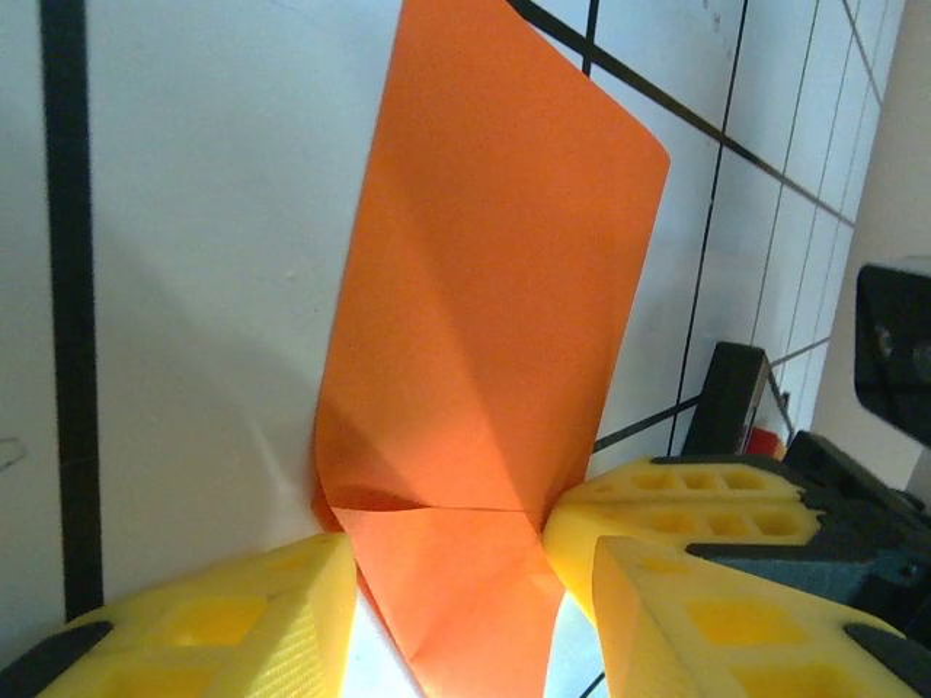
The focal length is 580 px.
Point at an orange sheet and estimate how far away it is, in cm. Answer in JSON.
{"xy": [512, 189], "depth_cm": 11.6}
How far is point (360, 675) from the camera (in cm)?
10.9
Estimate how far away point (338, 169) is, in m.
0.08
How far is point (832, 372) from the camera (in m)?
0.56
